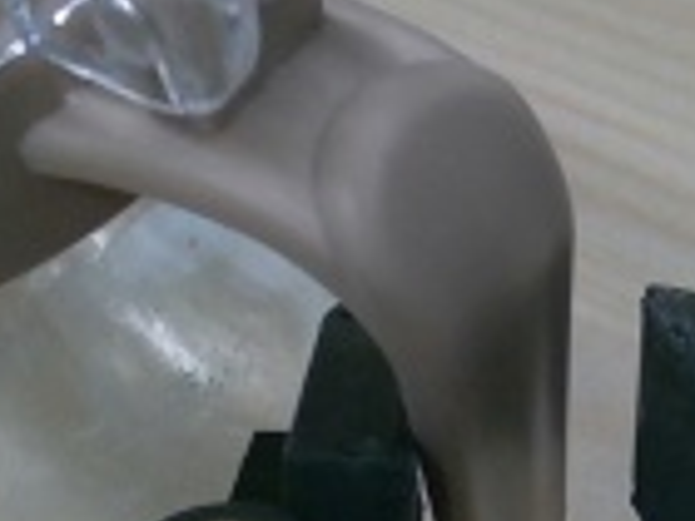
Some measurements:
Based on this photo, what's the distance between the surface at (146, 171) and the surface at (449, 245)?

Taking depth into account, the surface at (146, 171) and the surface at (449, 245) are 24 millimeters apart.

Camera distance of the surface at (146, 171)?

Relative to the camera, the surface at (146, 171) sits at a depth of 86 millimeters.

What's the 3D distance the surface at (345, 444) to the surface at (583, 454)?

Measured point to point, the surface at (345, 444) and the surface at (583, 454) are 77 millimeters apart.

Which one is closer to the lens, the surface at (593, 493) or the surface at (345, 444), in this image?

Out of the surface at (593, 493) and the surface at (345, 444), closest to the camera is the surface at (345, 444).

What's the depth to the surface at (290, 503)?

The distance between the camera and the surface at (290, 503) comes out to 74 millimeters.

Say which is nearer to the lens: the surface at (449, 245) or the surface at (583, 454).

Looking at the surface at (449, 245) and the surface at (583, 454), what sits nearer the lens is the surface at (449, 245).

